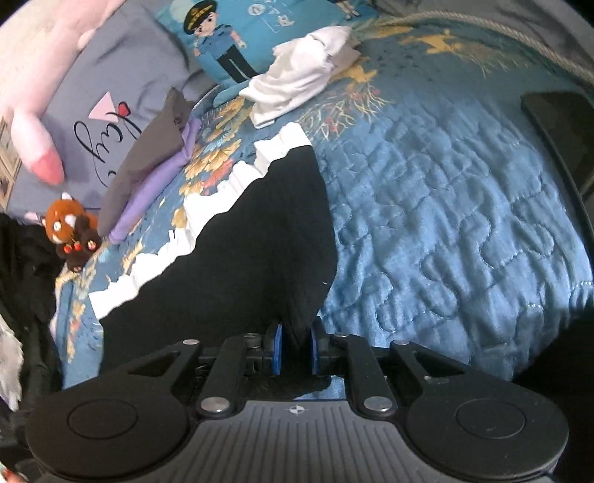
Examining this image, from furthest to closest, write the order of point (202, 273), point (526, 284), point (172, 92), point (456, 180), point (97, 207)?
point (97, 207)
point (172, 92)
point (202, 273)
point (456, 180)
point (526, 284)

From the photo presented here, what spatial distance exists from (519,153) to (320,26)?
0.465m

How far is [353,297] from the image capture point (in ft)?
0.543

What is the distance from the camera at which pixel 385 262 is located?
164 mm

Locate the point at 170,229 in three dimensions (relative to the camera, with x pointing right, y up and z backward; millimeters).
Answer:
(-174, 41, -346)

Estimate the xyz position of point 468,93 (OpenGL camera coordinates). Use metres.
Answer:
(0.153, 0.149, -0.180)

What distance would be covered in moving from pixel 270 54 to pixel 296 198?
433 mm

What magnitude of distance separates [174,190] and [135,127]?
1.352ft

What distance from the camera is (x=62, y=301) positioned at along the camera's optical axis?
621 millimetres

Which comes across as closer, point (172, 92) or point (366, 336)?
point (366, 336)

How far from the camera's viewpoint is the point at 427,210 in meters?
0.161

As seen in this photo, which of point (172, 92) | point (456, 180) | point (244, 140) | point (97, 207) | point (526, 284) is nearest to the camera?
point (526, 284)

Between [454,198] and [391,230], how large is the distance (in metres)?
0.048

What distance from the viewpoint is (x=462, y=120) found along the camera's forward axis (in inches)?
6.80

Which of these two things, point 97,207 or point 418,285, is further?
point 97,207

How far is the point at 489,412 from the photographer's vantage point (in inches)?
1.79

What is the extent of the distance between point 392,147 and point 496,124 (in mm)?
91

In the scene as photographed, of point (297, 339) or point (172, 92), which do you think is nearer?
point (297, 339)

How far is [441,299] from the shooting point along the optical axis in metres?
0.136

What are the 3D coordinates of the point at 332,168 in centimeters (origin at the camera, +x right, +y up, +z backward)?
(2.9, 7.7, -22.5)

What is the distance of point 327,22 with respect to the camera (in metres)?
0.387

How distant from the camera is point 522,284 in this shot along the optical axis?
111 mm
